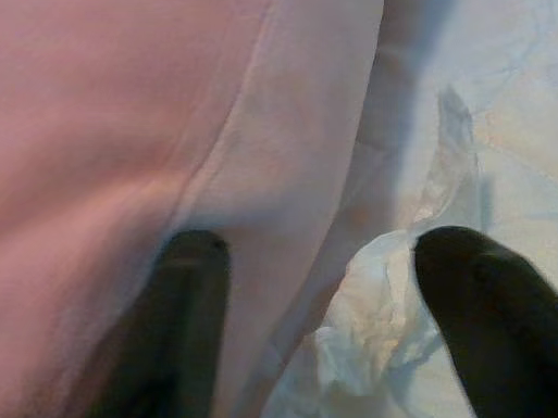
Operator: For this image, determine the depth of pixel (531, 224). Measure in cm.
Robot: 13.6 centimetres
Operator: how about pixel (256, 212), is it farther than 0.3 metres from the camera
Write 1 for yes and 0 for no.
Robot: 0
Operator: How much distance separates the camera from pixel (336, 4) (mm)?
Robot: 145 millimetres
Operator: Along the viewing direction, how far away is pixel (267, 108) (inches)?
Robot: 4.6 inches
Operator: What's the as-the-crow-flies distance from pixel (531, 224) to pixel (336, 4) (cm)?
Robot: 9.4 centimetres
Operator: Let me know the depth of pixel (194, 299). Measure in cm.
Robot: 7.3 centimetres
